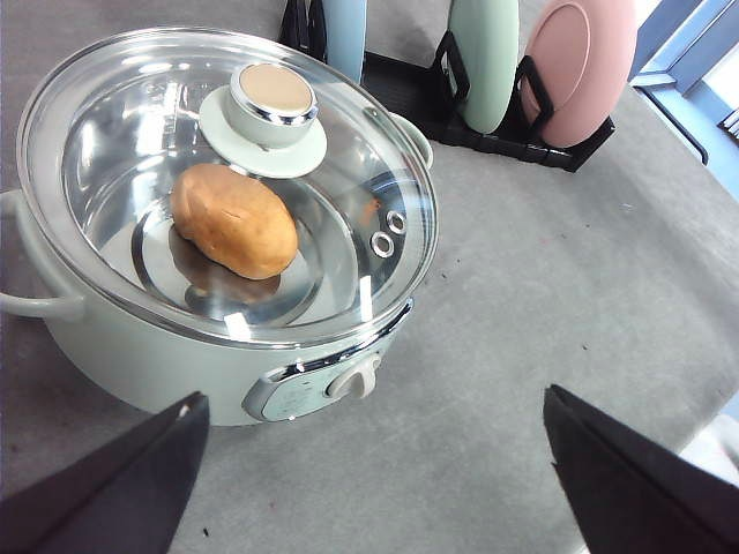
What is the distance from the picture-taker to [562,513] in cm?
43.2

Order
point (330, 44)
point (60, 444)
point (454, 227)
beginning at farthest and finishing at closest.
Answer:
point (454, 227)
point (330, 44)
point (60, 444)

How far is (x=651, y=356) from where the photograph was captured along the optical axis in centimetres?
58.1

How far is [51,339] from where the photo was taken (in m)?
0.35

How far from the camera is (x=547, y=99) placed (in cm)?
64.4

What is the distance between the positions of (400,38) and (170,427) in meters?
0.74

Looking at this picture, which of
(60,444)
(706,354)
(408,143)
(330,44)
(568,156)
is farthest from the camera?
(568,156)

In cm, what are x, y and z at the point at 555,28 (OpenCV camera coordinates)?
(20.7, -30.0, 63.7)

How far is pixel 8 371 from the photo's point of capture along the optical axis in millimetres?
334

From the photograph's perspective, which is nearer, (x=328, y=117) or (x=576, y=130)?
(x=328, y=117)

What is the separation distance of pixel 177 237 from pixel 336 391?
0.17m

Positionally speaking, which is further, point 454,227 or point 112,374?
point 454,227

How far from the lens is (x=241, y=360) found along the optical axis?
0.872ft

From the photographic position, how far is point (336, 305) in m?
0.40

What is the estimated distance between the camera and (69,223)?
0.867ft

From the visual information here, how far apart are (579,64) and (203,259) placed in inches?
18.48

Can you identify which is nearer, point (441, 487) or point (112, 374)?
point (112, 374)

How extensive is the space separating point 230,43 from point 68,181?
15.2cm

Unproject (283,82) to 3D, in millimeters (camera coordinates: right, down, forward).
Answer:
(-55, -105, 284)

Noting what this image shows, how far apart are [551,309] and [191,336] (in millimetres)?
410

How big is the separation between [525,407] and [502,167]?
0.32m

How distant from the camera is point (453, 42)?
62.8 centimetres

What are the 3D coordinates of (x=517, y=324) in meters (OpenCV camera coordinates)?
(0.135, 0.049, 0.529)
